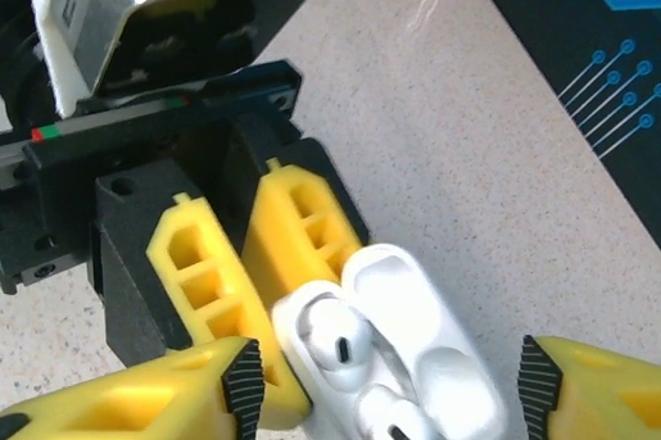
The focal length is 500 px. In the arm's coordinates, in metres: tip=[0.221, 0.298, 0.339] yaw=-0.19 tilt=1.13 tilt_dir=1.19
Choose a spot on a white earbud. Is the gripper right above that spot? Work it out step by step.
White earbud: pixel (394, 426)
Going straight down, the gripper lands at: (332, 403)
Error right in the image ≈ 0.015 m
Error up in the image ≈ -0.004 m
Image right, in the arm's axes = (cos(yaw), sin(yaw)) = (cos(-0.19), sin(-0.19)) = (0.982, -0.189)
Image up, in the arm's axes = (-sin(yaw), cos(yaw)) = (0.189, 0.982)
Move = error right * image right + error up * image up = 0.015 * (0.982, -0.189) + (-0.004) * (0.189, 0.982) = (0.014, -0.007) m
Target = tip + move = (0.221, 0.298) + (0.014, -0.007) = (0.235, 0.291) m
Length of the move = sqrt(0.014^2 + (-0.007)^2) = 0.016 m
Lined up (within 0.02 m)? 0.016 < 0.02, so yes
